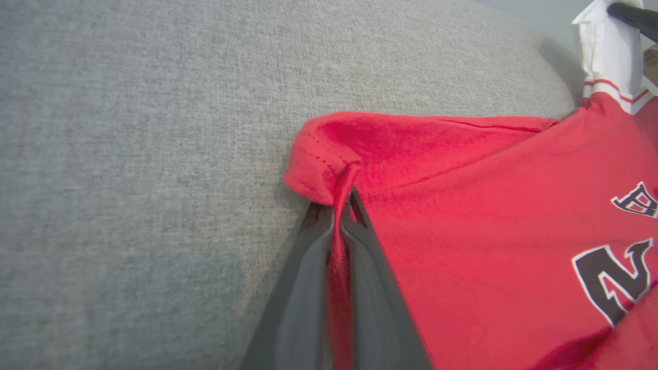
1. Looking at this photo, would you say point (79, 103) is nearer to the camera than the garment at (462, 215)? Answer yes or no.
yes
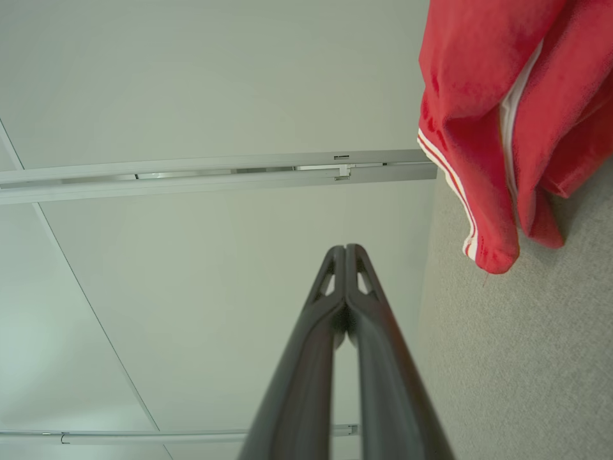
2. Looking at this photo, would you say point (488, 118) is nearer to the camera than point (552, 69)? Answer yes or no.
no
